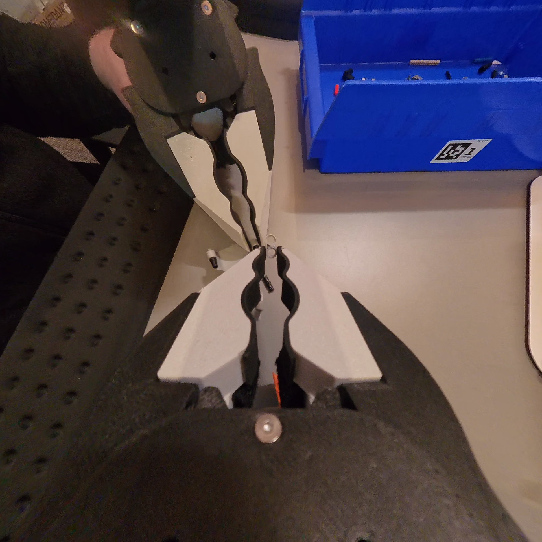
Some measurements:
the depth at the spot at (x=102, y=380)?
18.0 centimetres.
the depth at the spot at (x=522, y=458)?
17.3 centimetres.
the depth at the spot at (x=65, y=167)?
24.2 centimetres.
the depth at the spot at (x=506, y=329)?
20.4 centimetres.
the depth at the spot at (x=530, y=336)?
19.8 centimetres.
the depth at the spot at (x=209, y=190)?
17.2 centimetres.
